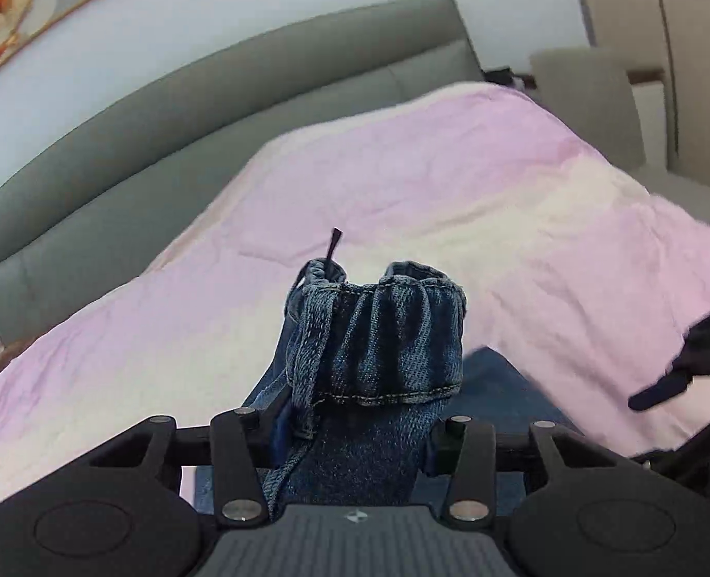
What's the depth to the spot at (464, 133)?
27.4 in
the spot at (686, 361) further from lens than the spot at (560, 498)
yes
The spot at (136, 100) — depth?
34.2 in
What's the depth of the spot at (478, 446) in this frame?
3.3 in
